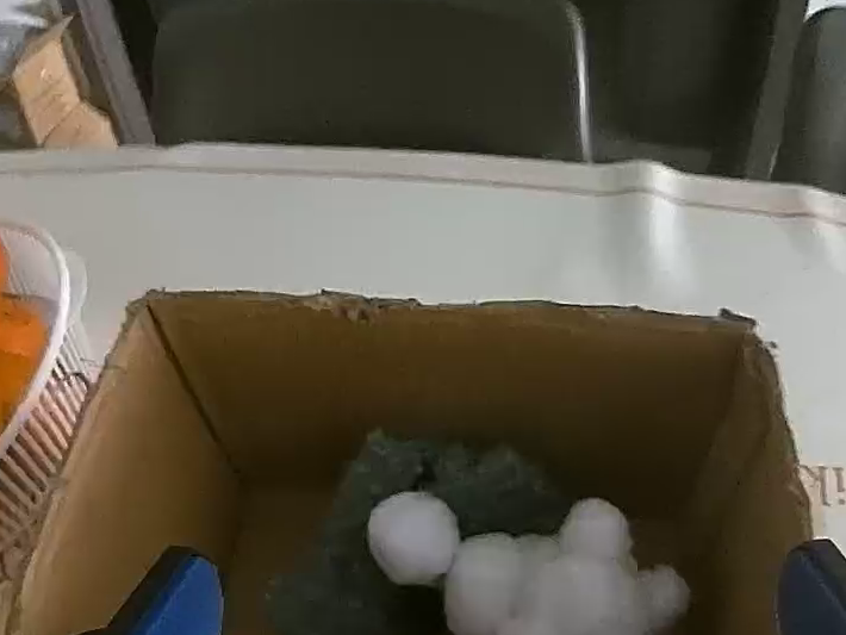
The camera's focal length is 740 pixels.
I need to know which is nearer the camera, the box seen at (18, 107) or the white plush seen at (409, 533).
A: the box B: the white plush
B
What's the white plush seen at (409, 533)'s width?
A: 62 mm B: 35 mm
B
